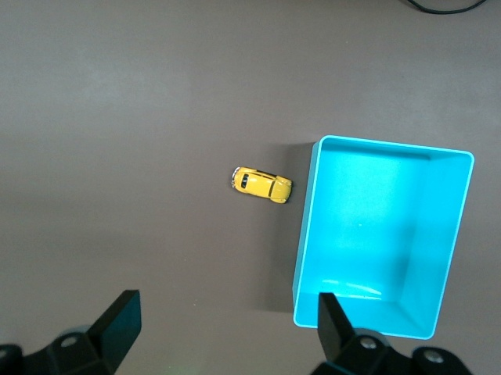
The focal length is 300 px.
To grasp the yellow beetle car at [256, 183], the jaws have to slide right.
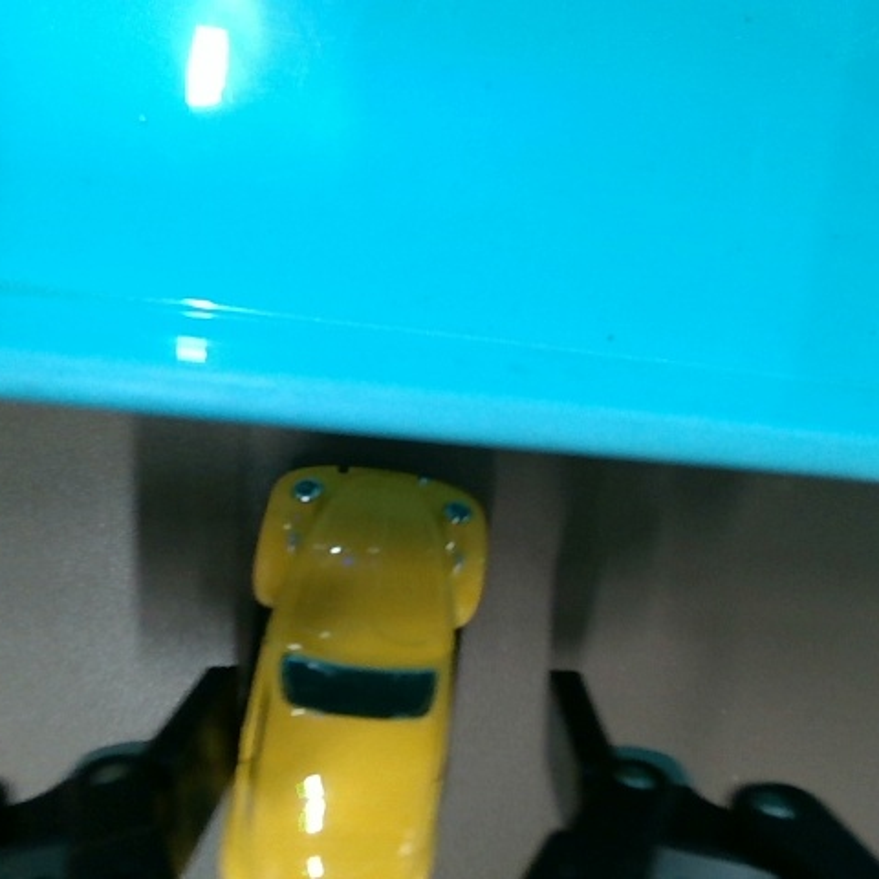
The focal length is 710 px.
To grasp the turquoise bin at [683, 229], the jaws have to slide right.
